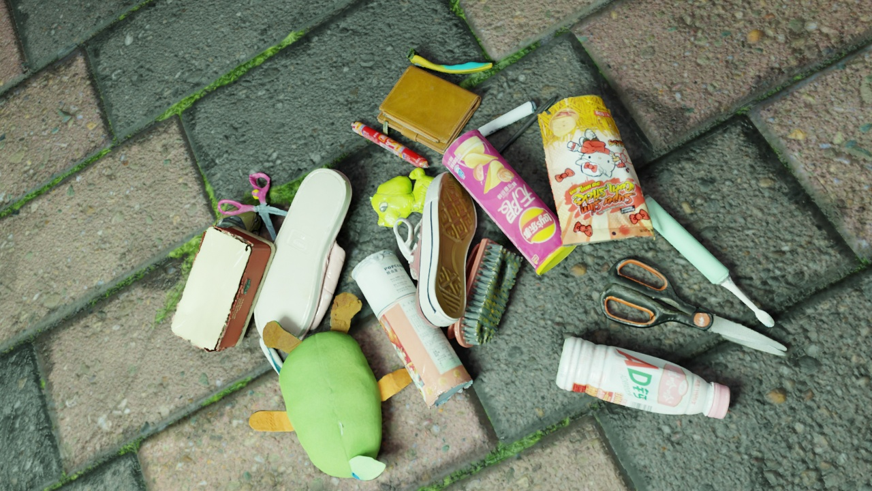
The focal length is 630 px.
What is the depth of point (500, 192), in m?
0.816
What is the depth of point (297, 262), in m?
0.893
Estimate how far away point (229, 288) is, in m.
0.847
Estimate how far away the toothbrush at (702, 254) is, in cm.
80.0
